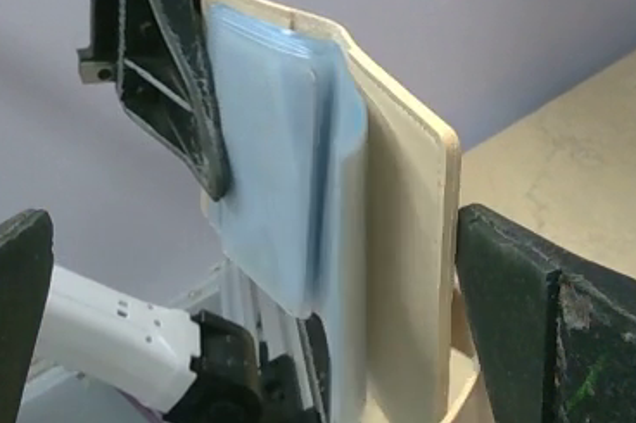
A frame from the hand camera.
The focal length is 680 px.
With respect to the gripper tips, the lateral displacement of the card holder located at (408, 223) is 4 centimeters right.
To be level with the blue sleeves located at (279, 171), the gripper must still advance 4 centimeters.
